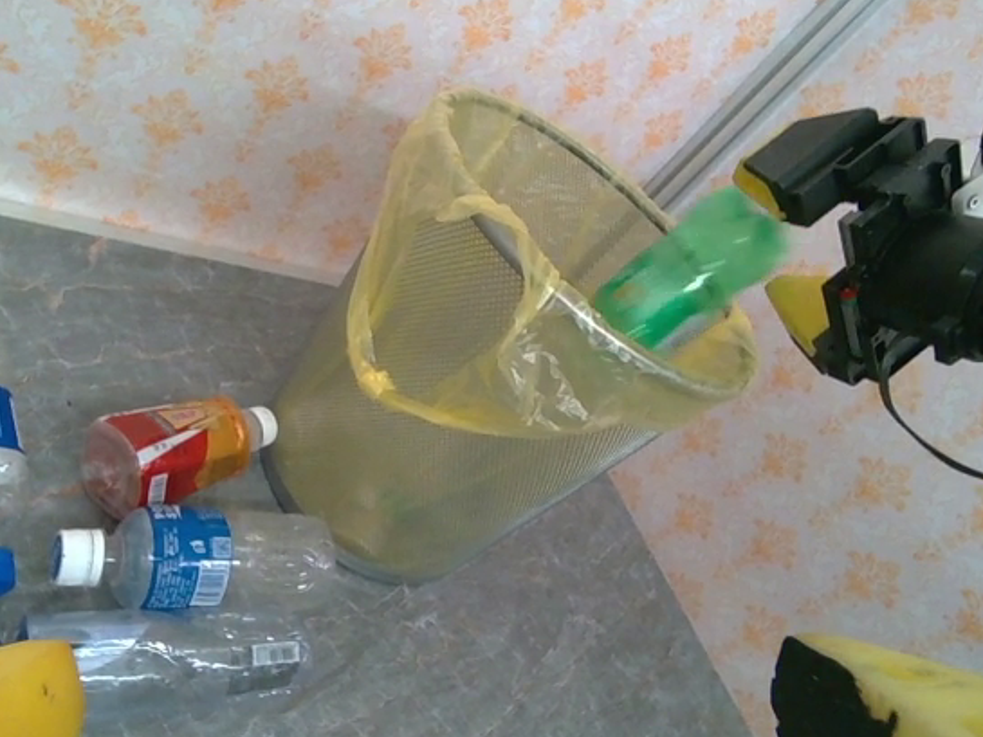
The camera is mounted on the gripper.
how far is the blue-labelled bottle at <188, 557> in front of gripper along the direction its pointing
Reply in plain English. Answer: The blue-labelled bottle at <188, 557>: 24.8 cm.
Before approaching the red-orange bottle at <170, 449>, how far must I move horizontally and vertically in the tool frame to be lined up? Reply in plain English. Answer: In the end effector's frame, pointing the fingers straight at the red-orange bottle at <170, 449> calls for a shift of 15.3 cm left and 13.7 cm down.
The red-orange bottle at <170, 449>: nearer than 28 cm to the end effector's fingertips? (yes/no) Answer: no
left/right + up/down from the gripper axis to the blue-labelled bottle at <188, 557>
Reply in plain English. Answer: It's 13.0 cm left and 17.4 cm down in the gripper's frame.
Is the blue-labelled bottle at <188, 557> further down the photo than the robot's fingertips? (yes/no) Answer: No.
